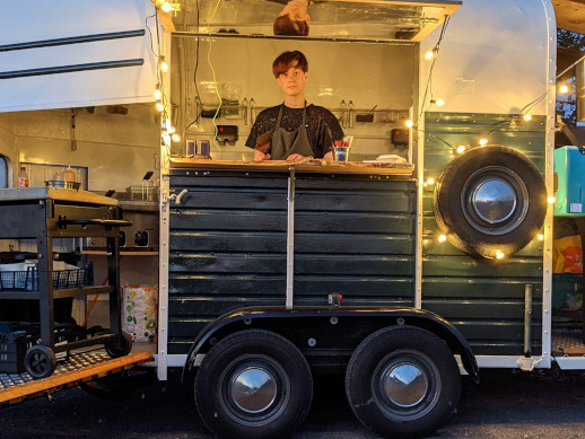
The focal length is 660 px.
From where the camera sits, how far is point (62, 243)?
21.2 ft

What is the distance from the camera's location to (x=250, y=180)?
197 inches

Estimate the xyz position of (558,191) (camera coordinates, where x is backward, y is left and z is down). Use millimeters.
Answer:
(-5130, -2060, -216)

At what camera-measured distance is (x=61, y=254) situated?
211 inches

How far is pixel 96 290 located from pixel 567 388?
493 centimetres

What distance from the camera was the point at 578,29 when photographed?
21.1ft

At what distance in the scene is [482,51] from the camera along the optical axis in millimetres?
5276

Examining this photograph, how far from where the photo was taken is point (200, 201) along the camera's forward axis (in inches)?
196

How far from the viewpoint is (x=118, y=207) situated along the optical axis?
522 cm

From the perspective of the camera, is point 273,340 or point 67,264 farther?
point 67,264

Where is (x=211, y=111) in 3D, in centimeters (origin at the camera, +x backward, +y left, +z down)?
(-769, 93, -124)

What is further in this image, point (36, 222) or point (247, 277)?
point (247, 277)

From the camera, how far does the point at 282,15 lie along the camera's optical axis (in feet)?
18.0

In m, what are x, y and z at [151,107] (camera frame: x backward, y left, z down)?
(-7.50, 1.57, -1.24)

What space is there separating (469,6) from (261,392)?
134 inches

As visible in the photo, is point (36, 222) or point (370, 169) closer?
point (36, 222)

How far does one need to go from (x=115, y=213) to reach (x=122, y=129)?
2.61 m

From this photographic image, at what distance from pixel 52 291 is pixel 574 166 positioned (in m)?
3.90

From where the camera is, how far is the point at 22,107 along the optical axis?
5518 mm

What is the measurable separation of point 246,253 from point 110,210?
1134 millimetres

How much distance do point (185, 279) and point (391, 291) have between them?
1.56 m
